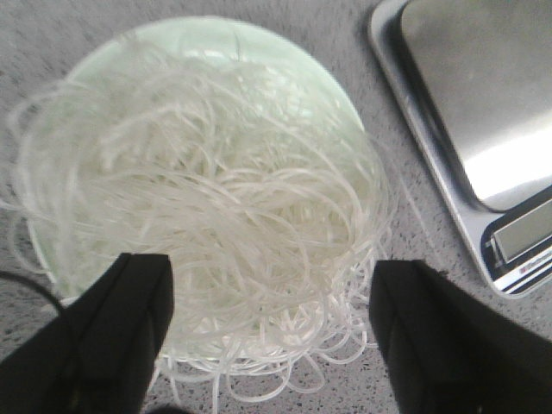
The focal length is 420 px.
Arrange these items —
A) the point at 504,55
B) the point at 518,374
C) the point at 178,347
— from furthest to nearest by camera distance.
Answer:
the point at 504,55 → the point at 178,347 → the point at 518,374

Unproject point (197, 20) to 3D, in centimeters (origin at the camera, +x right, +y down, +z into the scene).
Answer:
(-4.5, -9.5, 24.2)

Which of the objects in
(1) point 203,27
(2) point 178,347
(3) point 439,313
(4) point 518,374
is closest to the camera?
(4) point 518,374

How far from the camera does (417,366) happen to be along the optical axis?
7.6cm

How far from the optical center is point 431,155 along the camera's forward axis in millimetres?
263

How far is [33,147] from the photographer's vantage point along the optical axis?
0.21 m

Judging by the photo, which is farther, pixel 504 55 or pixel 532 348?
pixel 504 55

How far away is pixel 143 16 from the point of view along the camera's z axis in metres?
0.25

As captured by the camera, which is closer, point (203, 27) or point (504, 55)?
point (203, 27)

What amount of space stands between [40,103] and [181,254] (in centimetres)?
11.2

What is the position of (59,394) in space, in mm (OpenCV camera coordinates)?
(-33, 32, 65)

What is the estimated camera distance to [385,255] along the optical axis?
10.51 inches

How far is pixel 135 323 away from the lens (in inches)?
3.18

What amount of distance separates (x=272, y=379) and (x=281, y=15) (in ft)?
0.73

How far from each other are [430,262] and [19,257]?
0.24m

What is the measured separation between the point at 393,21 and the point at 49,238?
22.9cm

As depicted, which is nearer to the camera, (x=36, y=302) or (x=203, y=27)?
(x=36, y=302)

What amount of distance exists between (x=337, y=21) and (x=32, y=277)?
0.770 feet

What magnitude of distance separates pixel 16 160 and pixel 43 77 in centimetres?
4.7

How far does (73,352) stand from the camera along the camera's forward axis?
0.07 meters

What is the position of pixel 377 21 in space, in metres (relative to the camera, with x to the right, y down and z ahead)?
(0.062, -0.103, 0.264)

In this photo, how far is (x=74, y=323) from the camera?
0.08m

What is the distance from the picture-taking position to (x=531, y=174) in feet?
0.86
